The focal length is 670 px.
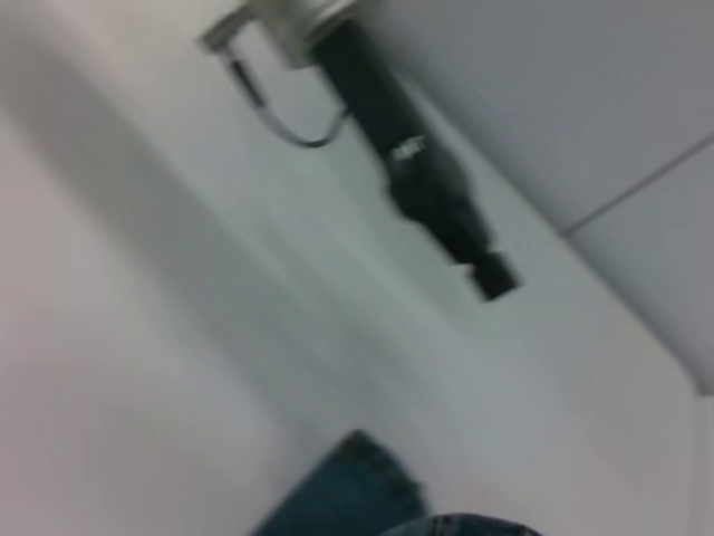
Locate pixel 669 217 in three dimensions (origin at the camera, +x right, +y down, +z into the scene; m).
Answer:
(0.252, -0.043, 0.563)

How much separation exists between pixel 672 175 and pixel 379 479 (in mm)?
357

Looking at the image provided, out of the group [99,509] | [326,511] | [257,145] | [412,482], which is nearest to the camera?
[99,509]

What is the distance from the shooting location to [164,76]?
16.25 inches

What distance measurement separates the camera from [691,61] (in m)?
0.492

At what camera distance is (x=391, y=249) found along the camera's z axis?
0.460 m

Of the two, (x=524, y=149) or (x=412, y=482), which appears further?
(x=524, y=149)

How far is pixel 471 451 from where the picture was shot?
1.351 feet

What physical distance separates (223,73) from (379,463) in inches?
10.52

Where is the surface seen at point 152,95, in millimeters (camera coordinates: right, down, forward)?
(-124, -102, 399)

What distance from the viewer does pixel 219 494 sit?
30.6 cm

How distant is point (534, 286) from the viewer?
0.545 m

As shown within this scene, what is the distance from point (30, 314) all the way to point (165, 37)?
21.4 cm

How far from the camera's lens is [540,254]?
0.575m

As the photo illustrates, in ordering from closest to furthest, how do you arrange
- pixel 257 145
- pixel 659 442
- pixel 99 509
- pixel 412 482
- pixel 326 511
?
pixel 99 509
pixel 326 511
pixel 412 482
pixel 257 145
pixel 659 442

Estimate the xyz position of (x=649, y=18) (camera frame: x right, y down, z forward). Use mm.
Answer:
(205, -180, 490)

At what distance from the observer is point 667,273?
592 mm

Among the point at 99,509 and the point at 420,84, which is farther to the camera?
the point at 420,84

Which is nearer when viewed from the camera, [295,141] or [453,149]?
[295,141]

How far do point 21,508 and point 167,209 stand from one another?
0.544 ft

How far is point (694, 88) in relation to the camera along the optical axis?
501mm

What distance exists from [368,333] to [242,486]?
12.8 centimetres

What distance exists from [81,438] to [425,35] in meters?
0.433
